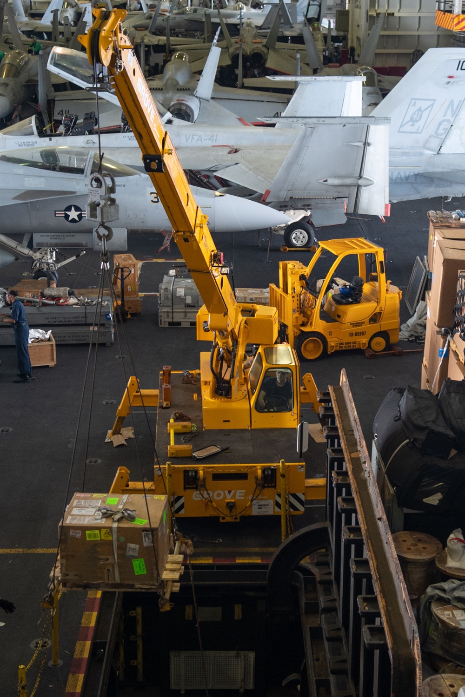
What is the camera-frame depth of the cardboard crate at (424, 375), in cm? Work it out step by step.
Edges: (422, 362), (422, 388)
True size across the view ≈ 36.9 cm
Apparent size = 388 − 362 = 26 px
Focal length ≈ 750 px
Depth = focal length × true size / apparent size = 750 × 36.9 / 26 = 1064.4 cm
